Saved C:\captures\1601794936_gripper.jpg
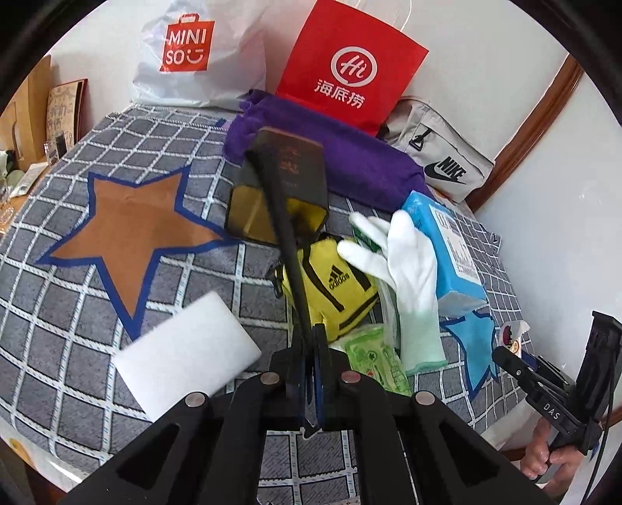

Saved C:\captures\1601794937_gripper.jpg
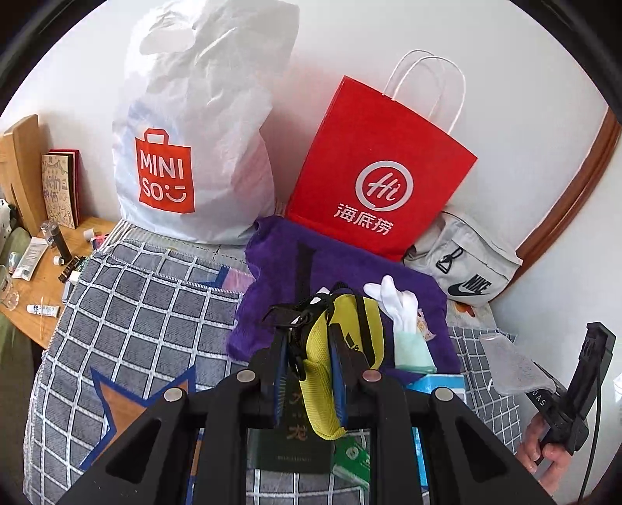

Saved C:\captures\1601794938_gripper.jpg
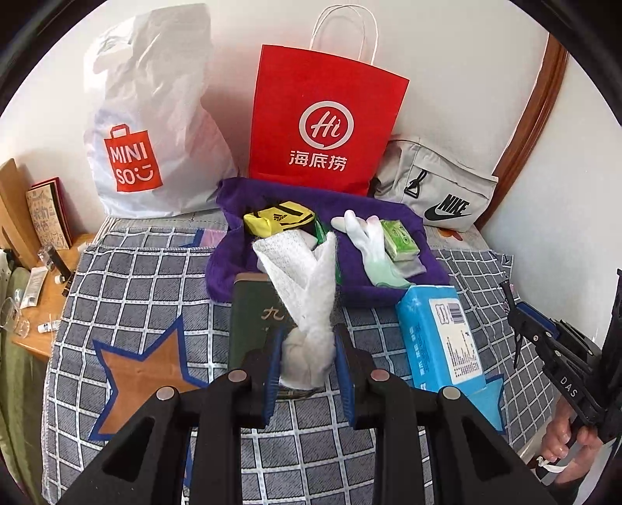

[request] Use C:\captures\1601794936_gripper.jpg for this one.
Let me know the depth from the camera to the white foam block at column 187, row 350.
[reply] 4.5 in.
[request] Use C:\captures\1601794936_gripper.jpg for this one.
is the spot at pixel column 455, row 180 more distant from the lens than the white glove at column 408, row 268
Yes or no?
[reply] Yes.
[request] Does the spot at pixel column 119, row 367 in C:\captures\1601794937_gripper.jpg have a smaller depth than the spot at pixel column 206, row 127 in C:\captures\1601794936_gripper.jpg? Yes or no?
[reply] Yes.
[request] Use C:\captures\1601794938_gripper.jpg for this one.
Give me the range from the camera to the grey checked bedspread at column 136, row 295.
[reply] 9.9 in.
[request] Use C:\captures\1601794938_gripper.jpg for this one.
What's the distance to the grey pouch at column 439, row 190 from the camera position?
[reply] 16.3 in.
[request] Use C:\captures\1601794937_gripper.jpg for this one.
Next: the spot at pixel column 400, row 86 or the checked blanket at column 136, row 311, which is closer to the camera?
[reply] The checked blanket at column 136, row 311.
